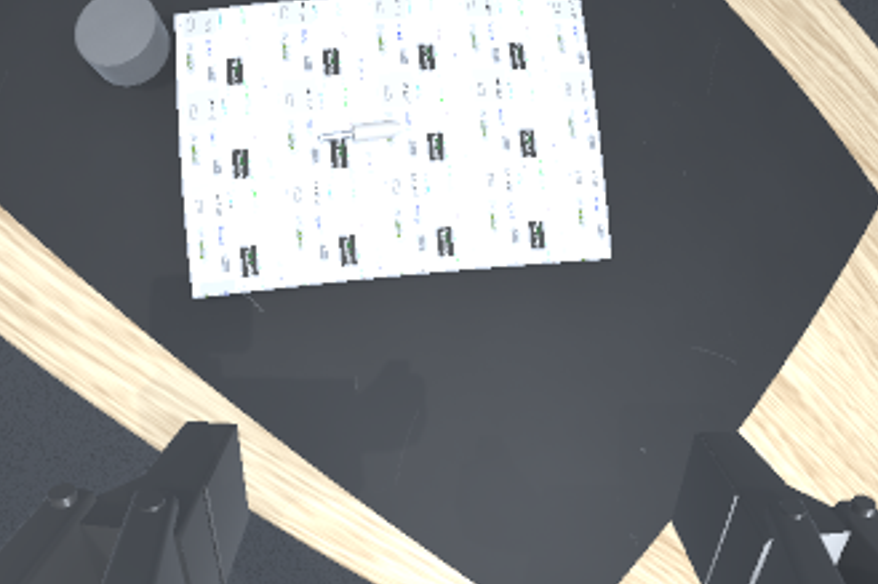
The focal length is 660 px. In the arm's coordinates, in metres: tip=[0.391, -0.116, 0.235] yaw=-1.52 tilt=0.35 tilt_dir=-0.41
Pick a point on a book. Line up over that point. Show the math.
Book: at (406, 193)
Going straight down, the gripper lands at: (364, 349)
Gap right in the image ≈ 0.019 m
Gap up in the image ≈ 0.084 m
Image right, in the arm's axes = (cos(yaw), sin(yaw)) = (cos(-1.52), sin(-1.52)) = (0.051, -0.999)
Image up, in the arm's axes = (-sin(yaw), cos(yaw)) = (0.999, 0.051)
Move = gap right · image right + gap up · image up = 0.019 · (0.051, -0.999) + 0.084 · (0.999, 0.051) = (0.085, -0.015) m
Target = tip + move = (0.391, -0.116) + (0.085, -0.015) = (0.476, -0.131) m
Distance to move = √(0.085² + (-0.015)²) = 0.086 m
Lined up already (within 0.02 m)? 0.086 ≥ 0.02, so no
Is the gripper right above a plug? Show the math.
Plug: at (364, 132)
Going straight down, the gripper lands at: (364, 349)
Gap right in the image ≈ -0.004 m
Gap up in the image ≈ 0.113 m
Image right, in the arm's axes = (cos(yaw), sin(yaw)) = (cos(-1.52), sin(-1.52)) = (0.051, -0.999)
Image up, in the arm's axes = (-sin(yaw), cos(yaw)) = (0.999, 0.051)
Move = gap right · image right + gap up · image up = -0.004 · (0.051, -0.999) + 0.113 · (0.999, 0.051) = (0.113, 0.010) m
Target = tip + move = (0.391, -0.116) + (0.113, 0.010) = (0.504, -0.106) m
Distance to move = √(0.113² + 0.010²) = 0.113 m
Lined up (within 0.02 m)? 0.113 ≥ 0.02, so no
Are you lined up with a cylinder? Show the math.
Cylinder: at (121, 38)
Going straight down, the gripper lands at: (364, 349)
Gap right in the image ≈ -0.131 m
Gap up in the image ≈ 0.162 m
Image right, in the arm's axes = (cos(yaw), sin(yaw)) = (cos(-1.52), sin(-1.52)) = (0.051, -0.999)
Image up, in the arm's axes = (-sin(yaw), cos(yaw)) = (0.999, 0.051)
Move = gap right · image right + gap up · image up = -0.131 · (0.051, -0.999) + 0.162 · (0.999, 0.051) = (0.155, 0.139) m
Target = tip + move = (0.391, -0.116) + (0.155, 0.139) = (0.546, 0.023) m
Distance to move = √(0.155² + 0.139²) = 0.208 m
Lined up (within 0.02 m)? 0.208 ≥ 0.02, so no
